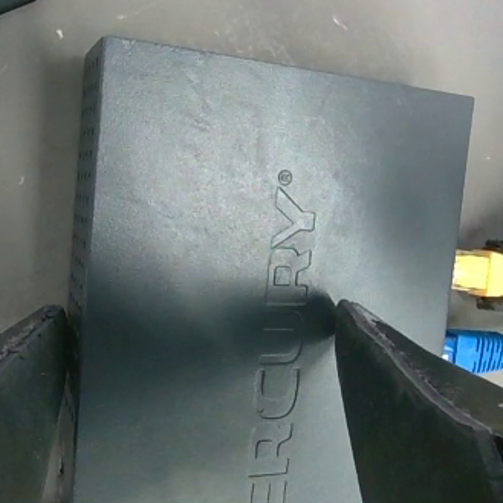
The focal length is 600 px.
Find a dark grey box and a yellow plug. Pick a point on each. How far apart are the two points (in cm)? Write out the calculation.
Dark grey box: pixel (254, 194), depth ~ 14.0 cm
Yellow plug: pixel (485, 272), depth ~ 17.9 cm
Gap in the image plane ~ 7.6 cm
Depth gap = 17.9 - 14.0 = 3.9 cm
Straight-line distance = sqrt(gap in the image plane**2 + depth gap**2) = sqrt(7.6**2 + 3.9**2) = 8.5 cm
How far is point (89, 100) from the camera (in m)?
0.14
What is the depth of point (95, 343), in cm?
13.2
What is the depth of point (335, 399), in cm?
15.4
